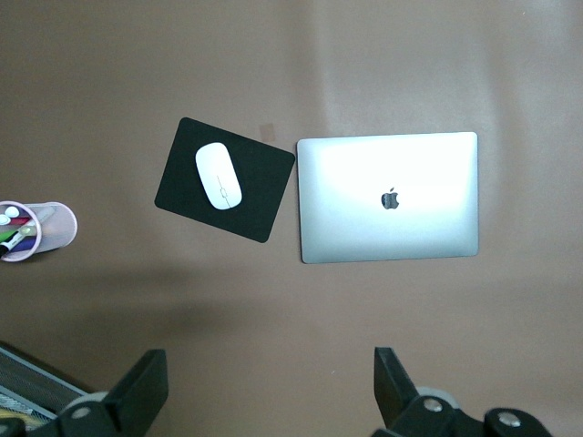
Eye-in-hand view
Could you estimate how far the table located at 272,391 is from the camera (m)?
Roughly 0.634 metres.

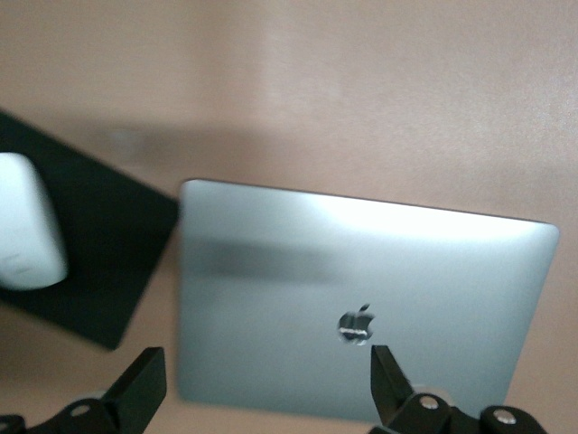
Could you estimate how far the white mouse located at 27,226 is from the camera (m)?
Roughly 0.270 metres.

